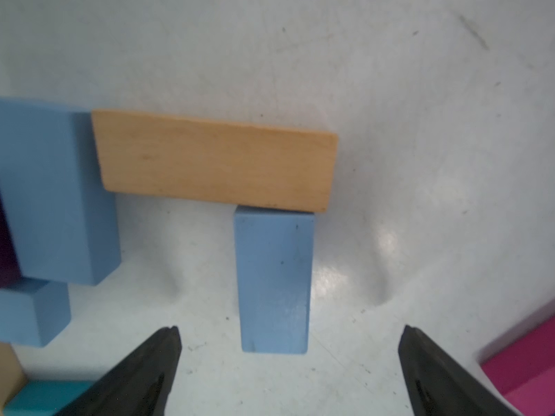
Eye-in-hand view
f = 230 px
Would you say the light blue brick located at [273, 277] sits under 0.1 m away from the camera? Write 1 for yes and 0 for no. 1
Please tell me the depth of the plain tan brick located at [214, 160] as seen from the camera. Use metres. The estimated depth of the plain tan brick located at [214, 160] from the camera is 0.074 m.
